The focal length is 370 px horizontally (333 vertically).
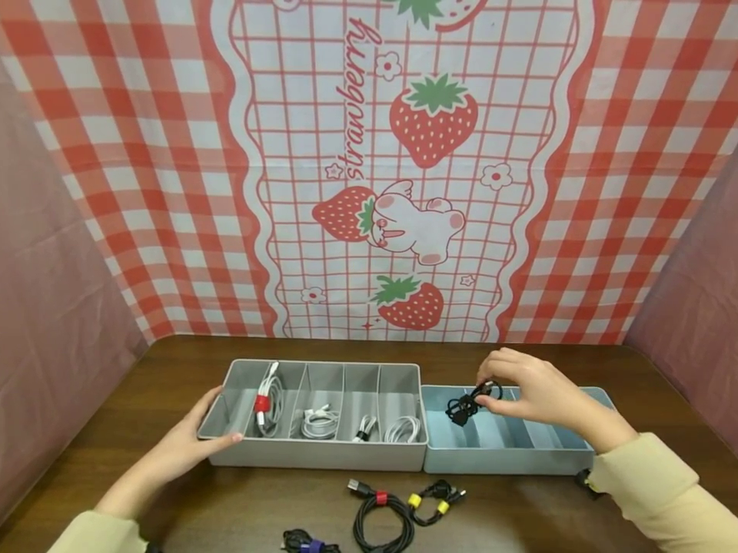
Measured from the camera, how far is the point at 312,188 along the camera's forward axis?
0.57 m

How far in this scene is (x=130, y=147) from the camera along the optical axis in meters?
0.54

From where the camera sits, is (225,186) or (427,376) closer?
(225,186)

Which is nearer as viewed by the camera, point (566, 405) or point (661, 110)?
point (566, 405)

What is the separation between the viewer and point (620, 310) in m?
0.74

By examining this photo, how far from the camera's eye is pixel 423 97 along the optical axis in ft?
1.67

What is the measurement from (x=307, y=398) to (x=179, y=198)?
1.362 ft

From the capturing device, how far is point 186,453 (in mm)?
445

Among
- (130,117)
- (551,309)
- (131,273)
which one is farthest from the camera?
(551,309)

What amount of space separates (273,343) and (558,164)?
650mm

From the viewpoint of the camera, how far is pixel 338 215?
607 millimetres

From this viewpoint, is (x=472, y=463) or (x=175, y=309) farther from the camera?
(x=175, y=309)

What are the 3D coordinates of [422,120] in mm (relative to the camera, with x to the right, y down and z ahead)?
(76, -246, 528)

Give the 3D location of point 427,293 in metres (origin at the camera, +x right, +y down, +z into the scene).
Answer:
(0.112, 0.036, 0.717)

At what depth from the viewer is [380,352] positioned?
76.6 centimetres

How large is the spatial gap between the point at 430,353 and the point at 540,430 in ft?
0.81

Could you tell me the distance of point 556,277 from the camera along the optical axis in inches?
26.69

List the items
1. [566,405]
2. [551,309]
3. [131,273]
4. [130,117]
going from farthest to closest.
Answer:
[551,309], [131,273], [130,117], [566,405]

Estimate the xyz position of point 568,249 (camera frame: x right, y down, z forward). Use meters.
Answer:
(0.343, -0.051, 0.643)

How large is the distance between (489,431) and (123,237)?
2.271ft

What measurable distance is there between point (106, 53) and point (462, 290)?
65.4cm

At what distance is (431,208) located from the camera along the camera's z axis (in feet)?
2.00

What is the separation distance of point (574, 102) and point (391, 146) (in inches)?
9.97
